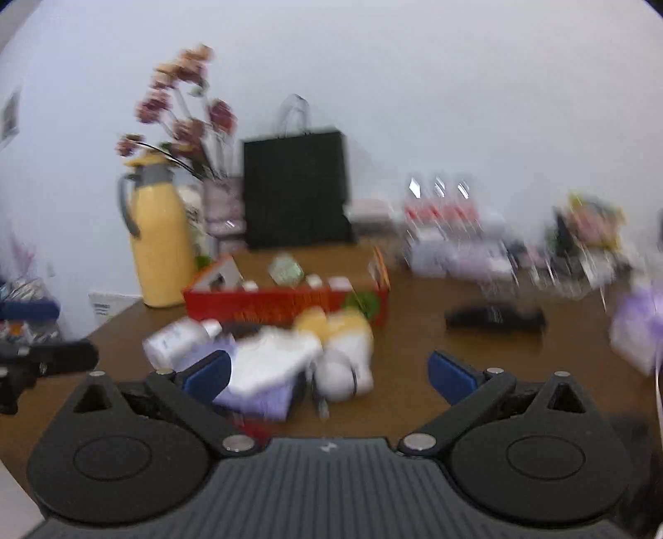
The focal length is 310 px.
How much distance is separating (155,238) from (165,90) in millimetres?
356

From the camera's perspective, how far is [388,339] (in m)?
0.43

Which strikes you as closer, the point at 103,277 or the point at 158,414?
the point at 158,414

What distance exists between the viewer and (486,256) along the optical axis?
605 mm

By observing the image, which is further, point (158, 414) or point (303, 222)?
point (303, 222)

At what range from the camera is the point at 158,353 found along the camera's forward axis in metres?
0.35

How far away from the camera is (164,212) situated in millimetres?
535

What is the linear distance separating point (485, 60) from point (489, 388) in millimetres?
822

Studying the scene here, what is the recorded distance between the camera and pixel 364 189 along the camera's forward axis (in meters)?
0.75

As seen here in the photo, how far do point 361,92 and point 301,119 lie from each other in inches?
6.58

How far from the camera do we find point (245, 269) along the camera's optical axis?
26.77 inches

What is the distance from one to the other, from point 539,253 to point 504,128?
1.095ft

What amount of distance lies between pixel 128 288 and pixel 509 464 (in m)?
1.31

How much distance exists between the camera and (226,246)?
0.77m

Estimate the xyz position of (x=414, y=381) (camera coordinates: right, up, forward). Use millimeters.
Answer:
(98, -120, 338)

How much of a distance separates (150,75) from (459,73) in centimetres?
93.4

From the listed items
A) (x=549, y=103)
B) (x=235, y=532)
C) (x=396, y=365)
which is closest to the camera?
(x=235, y=532)

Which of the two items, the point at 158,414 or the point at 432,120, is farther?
the point at 432,120

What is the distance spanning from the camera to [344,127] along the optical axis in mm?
703

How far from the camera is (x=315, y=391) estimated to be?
1.038 feet

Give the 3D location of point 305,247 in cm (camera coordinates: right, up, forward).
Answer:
(-6.0, 7.3, 71.9)

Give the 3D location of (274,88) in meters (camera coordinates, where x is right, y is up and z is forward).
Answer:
(-0.149, 0.498, 0.692)

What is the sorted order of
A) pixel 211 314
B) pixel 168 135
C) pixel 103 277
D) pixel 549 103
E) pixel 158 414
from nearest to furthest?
pixel 158 414, pixel 211 314, pixel 549 103, pixel 168 135, pixel 103 277
